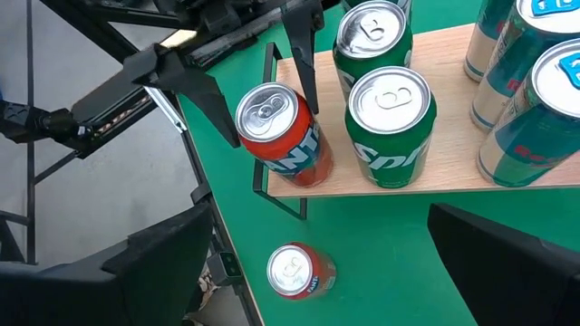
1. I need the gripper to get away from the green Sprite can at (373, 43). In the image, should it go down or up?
down
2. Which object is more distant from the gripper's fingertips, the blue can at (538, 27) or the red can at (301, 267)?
red can
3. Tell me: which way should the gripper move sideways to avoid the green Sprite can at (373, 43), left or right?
left
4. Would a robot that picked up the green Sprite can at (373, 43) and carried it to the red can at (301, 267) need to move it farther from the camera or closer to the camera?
farther
